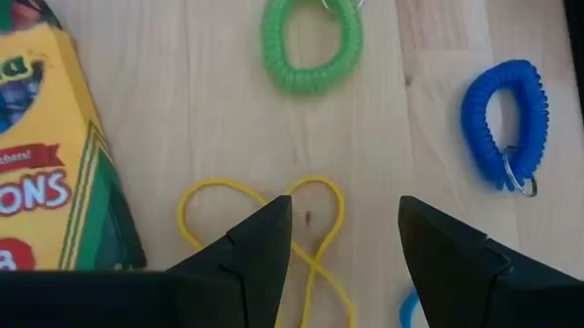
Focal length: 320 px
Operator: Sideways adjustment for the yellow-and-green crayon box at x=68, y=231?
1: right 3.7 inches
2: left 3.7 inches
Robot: 2
